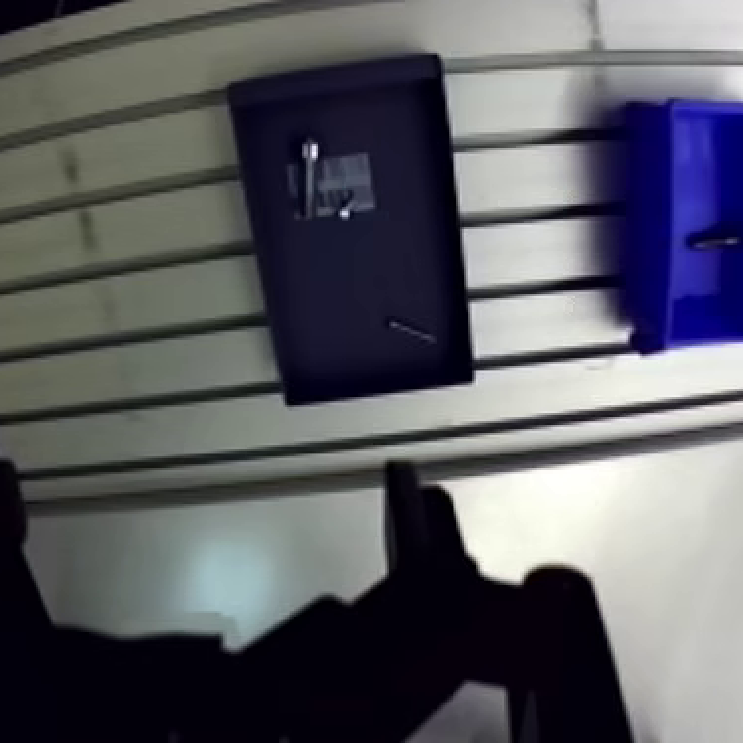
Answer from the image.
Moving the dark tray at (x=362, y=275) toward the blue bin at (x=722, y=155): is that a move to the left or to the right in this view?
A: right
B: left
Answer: A
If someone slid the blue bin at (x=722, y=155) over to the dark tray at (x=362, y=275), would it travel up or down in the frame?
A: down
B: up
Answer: A
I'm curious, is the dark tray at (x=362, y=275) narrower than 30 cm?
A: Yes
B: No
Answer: A
